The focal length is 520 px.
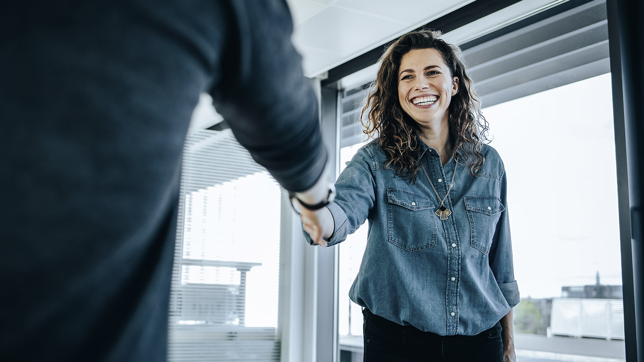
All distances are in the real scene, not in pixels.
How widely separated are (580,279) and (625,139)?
68 cm

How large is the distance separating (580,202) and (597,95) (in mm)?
505

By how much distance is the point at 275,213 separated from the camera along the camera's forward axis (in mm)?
4004

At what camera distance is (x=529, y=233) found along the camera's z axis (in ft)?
8.76

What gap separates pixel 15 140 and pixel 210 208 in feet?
11.7

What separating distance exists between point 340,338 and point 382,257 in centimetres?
226

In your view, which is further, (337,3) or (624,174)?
(337,3)

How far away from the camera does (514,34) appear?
9.48 ft

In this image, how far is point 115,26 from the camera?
1.09 ft

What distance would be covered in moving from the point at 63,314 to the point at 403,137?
1536 millimetres

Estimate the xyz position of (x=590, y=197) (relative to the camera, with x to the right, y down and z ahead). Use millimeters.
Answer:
(1238, 78, 2412)

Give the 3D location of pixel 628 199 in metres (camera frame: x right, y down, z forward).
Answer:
(1.25, 0.07, 2.14)

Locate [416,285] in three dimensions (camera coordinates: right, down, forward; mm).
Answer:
(294, 323, 1620)

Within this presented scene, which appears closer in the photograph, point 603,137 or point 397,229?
point 397,229

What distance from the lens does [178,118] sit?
368 mm

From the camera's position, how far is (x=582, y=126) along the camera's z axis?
248 centimetres

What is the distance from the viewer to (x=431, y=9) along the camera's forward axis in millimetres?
2922

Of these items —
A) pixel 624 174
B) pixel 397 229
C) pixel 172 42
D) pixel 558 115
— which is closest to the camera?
pixel 172 42

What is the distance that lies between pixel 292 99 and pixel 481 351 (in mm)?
1393

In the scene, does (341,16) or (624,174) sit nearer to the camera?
(624,174)

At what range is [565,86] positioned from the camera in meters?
2.61

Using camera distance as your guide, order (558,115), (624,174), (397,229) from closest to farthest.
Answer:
(397,229) < (624,174) < (558,115)

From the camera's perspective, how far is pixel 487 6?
9.23 feet
